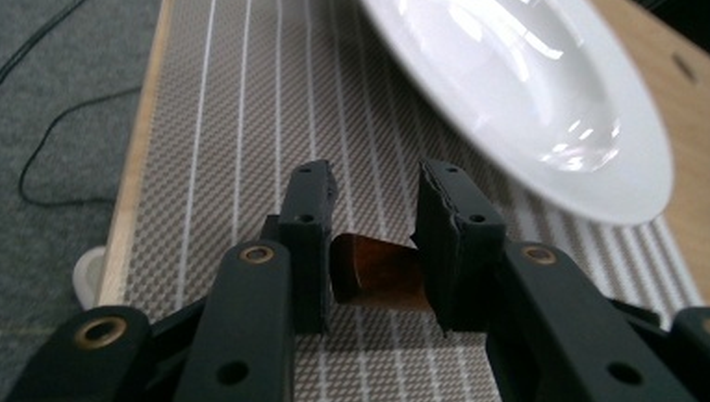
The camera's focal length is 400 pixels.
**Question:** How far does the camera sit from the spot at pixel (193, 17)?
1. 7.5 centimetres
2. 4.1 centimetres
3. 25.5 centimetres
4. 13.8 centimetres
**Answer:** 4

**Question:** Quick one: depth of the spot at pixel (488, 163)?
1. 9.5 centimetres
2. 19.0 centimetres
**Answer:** 2

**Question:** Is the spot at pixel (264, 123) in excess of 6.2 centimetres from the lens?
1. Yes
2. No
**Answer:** 1

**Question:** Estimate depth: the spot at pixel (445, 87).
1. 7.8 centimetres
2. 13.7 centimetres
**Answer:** 2

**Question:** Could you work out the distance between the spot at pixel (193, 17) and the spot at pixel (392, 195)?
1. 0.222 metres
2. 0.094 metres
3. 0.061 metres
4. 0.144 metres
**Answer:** 2

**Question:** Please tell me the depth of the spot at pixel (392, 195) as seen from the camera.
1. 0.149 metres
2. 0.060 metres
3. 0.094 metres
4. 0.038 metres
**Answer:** 1

